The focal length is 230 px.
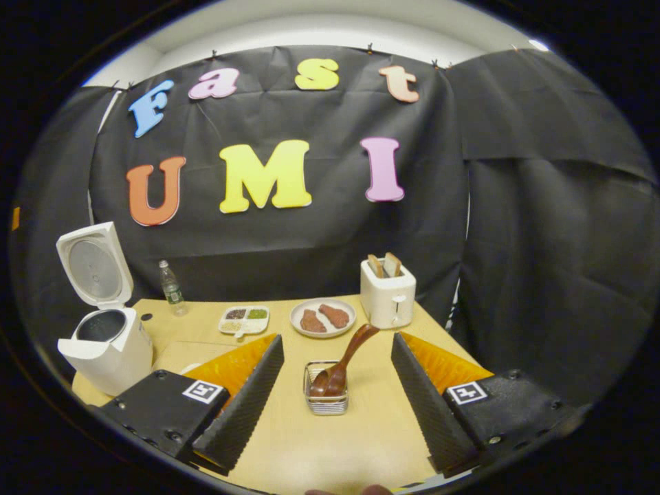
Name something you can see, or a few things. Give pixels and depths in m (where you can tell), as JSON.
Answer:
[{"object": "divided dish", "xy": [245, 319], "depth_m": 0.629}, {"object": "chopstick holder", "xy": [326, 397], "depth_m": 0.285}, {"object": "rice cooker", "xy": [102, 344]}, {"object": "plate", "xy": [322, 318], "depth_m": 0.646}, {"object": "table", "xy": [336, 447]}, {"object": "toaster", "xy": [387, 293], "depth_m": 0.541}]

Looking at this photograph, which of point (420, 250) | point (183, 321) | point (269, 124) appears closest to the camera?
point (183, 321)

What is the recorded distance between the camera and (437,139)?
821 millimetres

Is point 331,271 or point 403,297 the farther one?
point 331,271

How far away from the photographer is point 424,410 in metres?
0.066

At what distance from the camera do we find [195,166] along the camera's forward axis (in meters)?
0.693

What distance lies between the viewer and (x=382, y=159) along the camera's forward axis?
2.672 feet

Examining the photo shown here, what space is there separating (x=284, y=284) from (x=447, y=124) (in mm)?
1121

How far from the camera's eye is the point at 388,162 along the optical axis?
2.687ft

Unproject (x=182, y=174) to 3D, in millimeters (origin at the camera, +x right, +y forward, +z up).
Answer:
(-585, 685, 327)

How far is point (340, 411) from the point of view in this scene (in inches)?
11.47

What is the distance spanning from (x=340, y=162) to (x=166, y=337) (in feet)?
3.105

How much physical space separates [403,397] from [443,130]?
45.19 inches

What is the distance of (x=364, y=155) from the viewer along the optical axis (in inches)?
31.87

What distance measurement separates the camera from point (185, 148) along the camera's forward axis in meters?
0.664

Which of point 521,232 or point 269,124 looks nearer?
point 521,232

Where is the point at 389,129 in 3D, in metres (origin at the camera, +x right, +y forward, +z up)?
(0.246, 0.791, 0.571)

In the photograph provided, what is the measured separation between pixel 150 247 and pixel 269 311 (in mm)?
601
